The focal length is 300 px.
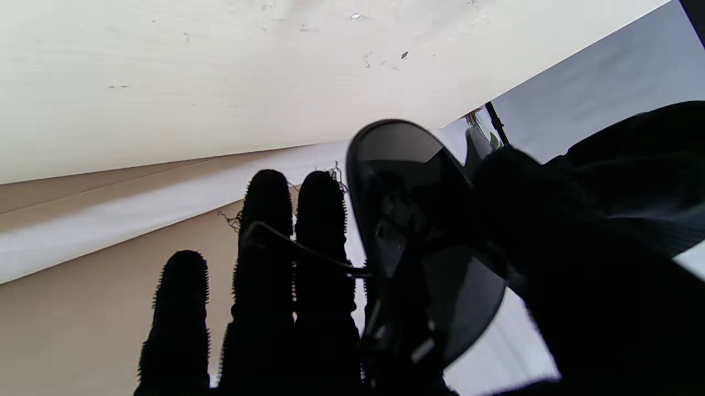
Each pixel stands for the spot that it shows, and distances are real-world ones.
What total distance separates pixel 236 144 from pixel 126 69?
22.4 centimetres

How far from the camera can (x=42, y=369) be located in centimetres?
29.1

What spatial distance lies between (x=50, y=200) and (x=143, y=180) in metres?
0.098

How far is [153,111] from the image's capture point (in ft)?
0.984

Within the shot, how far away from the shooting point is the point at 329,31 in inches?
11.06

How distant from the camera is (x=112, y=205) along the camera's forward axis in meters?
0.377

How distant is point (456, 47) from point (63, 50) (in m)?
0.420

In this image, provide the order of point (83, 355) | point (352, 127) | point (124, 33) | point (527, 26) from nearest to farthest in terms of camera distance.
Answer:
point (124, 33), point (83, 355), point (527, 26), point (352, 127)

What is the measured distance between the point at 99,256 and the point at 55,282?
46 millimetres

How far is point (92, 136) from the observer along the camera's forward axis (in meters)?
0.303

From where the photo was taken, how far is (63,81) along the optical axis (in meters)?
0.221

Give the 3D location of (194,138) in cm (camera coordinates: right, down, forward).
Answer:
(-18.7, -7.6, 38.6)

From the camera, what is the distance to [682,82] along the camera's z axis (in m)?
0.810

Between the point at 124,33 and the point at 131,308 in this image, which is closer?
the point at 124,33

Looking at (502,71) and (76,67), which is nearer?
(76,67)

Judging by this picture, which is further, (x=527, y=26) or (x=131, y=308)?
(x=527, y=26)

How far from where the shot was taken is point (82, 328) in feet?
1.051

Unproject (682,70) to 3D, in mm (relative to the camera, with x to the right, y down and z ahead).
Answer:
(948, -353, 811)

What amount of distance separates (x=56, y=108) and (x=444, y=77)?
500 millimetres

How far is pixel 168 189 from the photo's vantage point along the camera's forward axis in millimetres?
422

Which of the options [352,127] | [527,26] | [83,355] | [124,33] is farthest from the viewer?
[352,127]

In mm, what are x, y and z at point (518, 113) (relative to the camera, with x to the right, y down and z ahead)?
(612, -288, 1027)

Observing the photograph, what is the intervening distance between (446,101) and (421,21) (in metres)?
0.352
